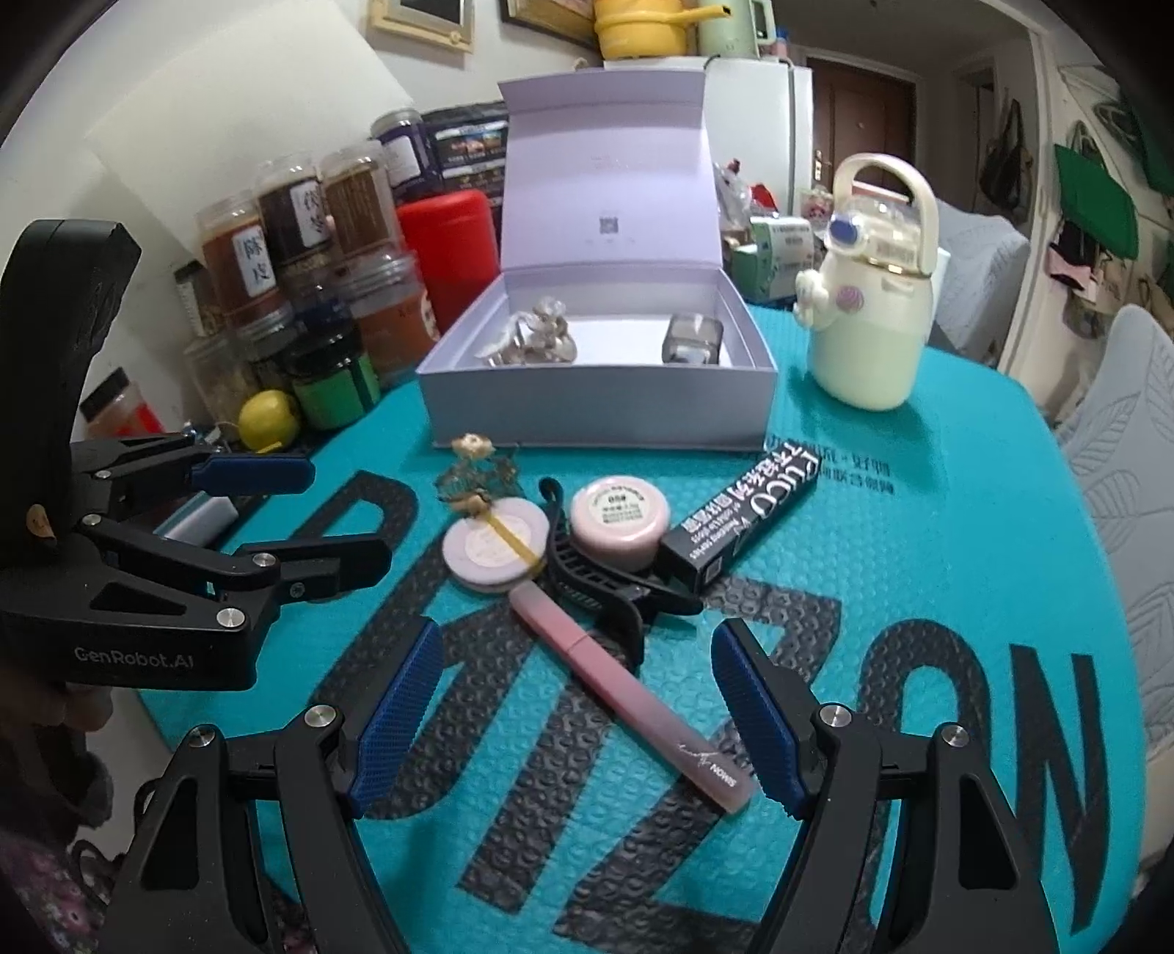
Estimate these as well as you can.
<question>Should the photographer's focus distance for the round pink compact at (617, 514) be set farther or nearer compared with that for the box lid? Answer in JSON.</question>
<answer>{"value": "nearer"}</answer>
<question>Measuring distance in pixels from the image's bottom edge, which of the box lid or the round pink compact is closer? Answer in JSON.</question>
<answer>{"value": "the round pink compact"}</answer>
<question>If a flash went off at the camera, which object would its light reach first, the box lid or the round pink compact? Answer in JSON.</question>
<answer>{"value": "the round pink compact"}</answer>
